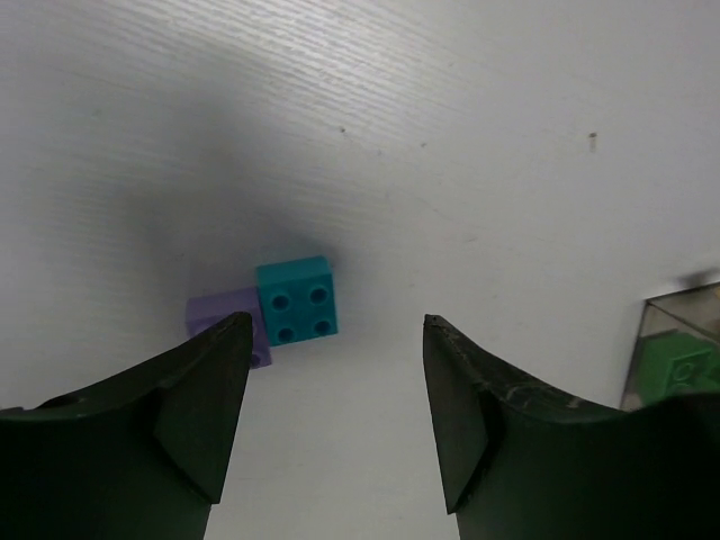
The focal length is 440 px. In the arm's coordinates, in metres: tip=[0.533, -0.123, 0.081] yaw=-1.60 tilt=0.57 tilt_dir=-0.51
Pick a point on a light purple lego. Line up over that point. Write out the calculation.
Light purple lego: at (204, 312)
Where the gripper would land: (310, 277)
Gap right in the image ≈ -0.045 m
Gap up in the image ≈ -0.013 m
Image right, in the arm's axes = (cos(yaw), sin(yaw)) = (cos(-1.60), sin(-1.60)) = (-0.029, -1.000)
Image up, in the arm's axes = (-sin(yaw), cos(yaw)) = (1.000, -0.029)
Move = gap right × image right + gap up × image up = -0.045 × (-0.029, -1.000) + (-0.013) × (1.000, -0.029) = (-0.012, 0.045) m
Target = tip + move = (0.533, -0.123) + (-0.012, 0.045) = (0.521, -0.078) m
Distance to move = √((-0.012)² + 0.045²) = 0.047 m
Lined up to begin with (within 0.02 m)? 0.047 ≥ 0.02, so no
